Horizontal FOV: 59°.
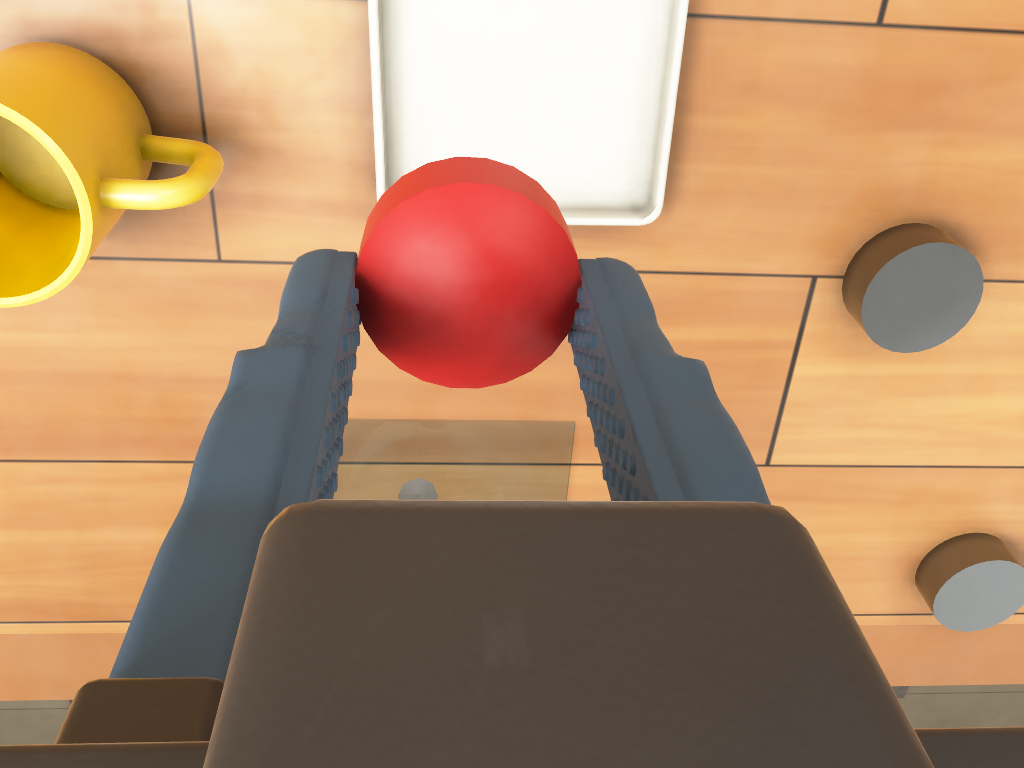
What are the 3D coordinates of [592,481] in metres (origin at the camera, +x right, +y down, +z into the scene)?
(0.046, 0.056, 0.517)

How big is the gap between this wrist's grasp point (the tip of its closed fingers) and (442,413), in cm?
32.1

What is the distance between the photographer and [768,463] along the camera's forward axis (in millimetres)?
519

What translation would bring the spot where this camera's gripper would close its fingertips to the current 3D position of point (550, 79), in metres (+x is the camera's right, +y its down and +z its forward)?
(0.025, -0.117, 0.227)

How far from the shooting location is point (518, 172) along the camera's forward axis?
0.526ft

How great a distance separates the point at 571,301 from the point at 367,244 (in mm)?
37

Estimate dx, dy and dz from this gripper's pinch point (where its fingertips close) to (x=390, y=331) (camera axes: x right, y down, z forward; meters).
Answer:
(-0.013, 0.007, -0.011)

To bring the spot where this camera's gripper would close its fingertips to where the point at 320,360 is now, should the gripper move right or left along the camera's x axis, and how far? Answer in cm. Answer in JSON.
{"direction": "left", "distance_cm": 1.9}

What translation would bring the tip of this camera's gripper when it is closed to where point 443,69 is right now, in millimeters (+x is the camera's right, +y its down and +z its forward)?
(-21, -119, 221)

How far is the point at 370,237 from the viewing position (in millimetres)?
152

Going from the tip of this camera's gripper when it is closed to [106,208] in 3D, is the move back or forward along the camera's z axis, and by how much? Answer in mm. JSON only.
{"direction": "forward", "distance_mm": 170}

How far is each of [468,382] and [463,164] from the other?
0.039 metres

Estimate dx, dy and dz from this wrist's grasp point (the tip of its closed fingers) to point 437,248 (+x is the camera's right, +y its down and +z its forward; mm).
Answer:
(-4, -6, -19)

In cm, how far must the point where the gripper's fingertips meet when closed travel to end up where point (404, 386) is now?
31.2

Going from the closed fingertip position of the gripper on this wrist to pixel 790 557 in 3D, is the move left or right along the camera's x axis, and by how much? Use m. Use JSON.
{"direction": "right", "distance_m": 0.023}

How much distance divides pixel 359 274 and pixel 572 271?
3.7 cm

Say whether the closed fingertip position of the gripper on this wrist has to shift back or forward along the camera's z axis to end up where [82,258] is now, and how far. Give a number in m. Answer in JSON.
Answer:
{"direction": "forward", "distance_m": 0.161}

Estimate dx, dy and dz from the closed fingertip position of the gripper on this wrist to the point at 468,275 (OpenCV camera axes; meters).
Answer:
(0.001, -0.002, -0.017)

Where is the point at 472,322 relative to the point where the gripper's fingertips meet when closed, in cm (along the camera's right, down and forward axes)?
(0.2, 0.6, -1.3)

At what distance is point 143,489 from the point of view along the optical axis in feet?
1.635
